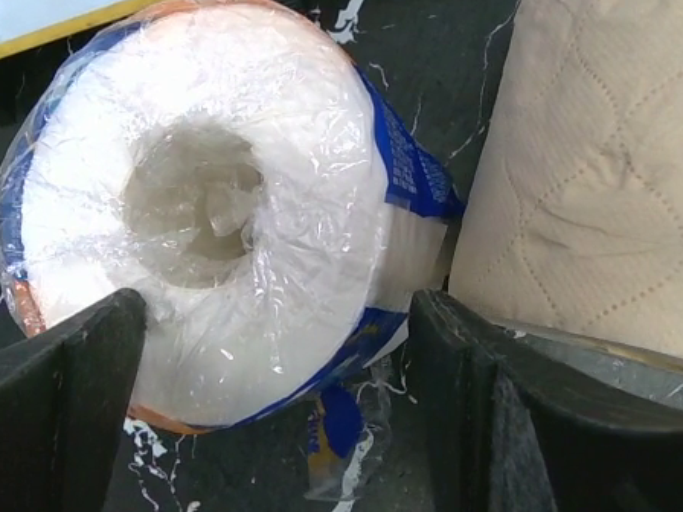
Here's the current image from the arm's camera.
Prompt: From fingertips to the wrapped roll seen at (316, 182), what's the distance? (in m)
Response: 0.035 m

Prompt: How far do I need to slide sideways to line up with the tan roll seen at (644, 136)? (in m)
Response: right by 0.078 m

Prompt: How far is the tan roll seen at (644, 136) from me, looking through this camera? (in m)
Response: 0.124 m

